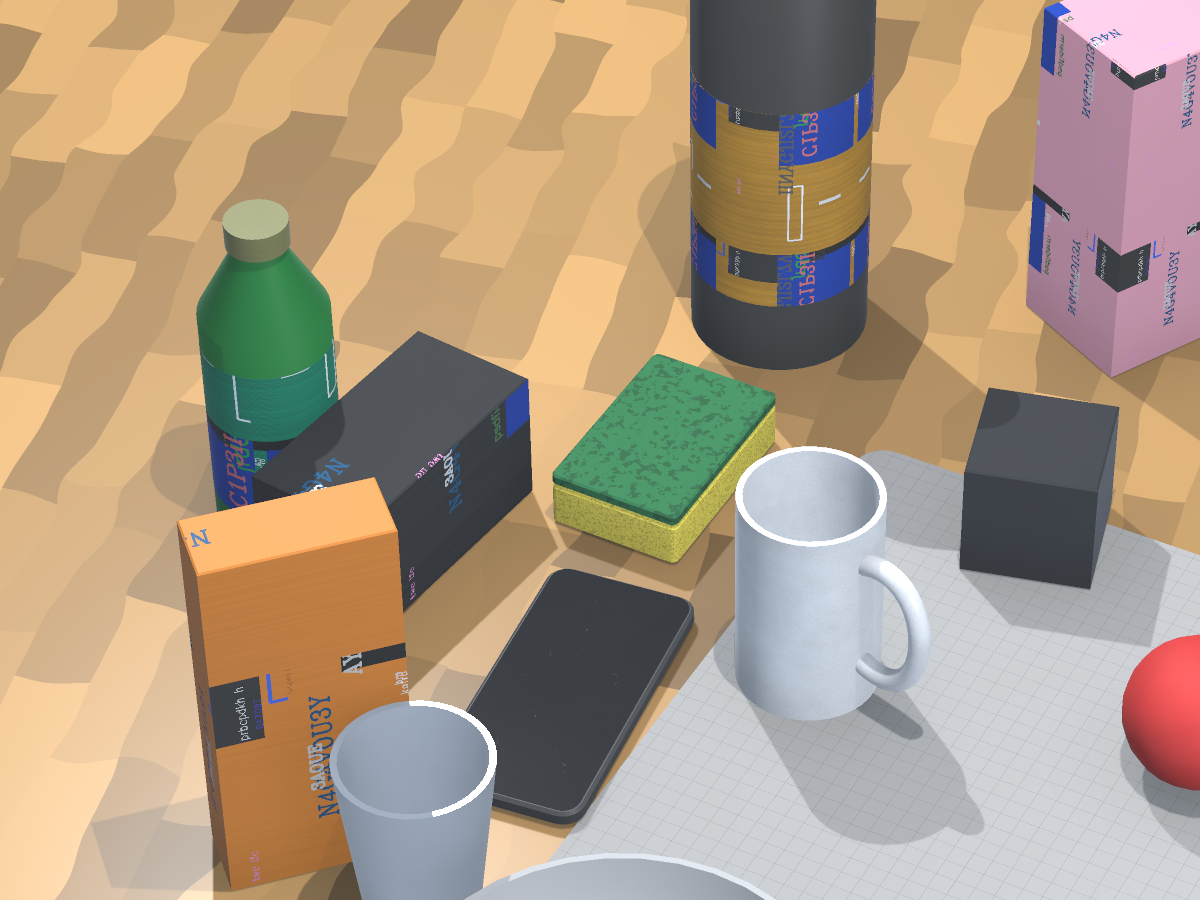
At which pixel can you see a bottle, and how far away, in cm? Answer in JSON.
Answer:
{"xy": [261, 348], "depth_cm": 187.8}

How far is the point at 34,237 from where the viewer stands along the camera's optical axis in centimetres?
213.7

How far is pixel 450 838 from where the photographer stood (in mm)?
1704

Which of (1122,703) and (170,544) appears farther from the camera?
(170,544)

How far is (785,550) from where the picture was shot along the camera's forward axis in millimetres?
1793

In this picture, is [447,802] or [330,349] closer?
[447,802]

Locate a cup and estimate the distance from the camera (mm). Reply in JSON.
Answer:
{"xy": [416, 800], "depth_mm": 1767}

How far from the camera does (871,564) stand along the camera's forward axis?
5.907ft

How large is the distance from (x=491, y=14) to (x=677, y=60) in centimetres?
11.2

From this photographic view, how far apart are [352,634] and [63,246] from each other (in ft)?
1.60

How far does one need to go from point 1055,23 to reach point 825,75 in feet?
0.38

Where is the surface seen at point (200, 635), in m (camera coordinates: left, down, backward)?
(0.163, 0.076, -1.696)

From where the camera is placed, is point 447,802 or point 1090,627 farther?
point 1090,627

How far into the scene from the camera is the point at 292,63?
2.25 meters

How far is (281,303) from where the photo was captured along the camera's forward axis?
73.85 inches

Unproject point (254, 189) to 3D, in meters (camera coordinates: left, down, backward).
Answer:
(0.180, -0.136, -2.165)

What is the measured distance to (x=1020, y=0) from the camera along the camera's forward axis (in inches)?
89.88

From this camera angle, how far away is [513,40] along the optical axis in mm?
2263

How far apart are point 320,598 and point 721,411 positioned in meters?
0.34
